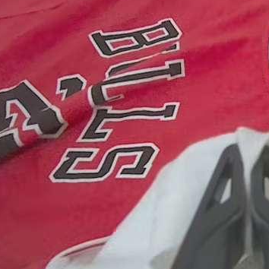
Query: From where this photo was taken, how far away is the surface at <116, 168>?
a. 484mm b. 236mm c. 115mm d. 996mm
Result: b.
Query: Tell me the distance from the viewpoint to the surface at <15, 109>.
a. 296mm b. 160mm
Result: a.
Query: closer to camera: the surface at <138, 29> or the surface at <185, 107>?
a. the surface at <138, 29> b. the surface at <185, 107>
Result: b.
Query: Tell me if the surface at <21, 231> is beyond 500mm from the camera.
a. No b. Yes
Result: a.
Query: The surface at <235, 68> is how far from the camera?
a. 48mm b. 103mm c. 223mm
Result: c.
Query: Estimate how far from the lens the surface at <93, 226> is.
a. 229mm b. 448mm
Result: a.
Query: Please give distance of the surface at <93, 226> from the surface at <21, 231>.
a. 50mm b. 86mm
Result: a.
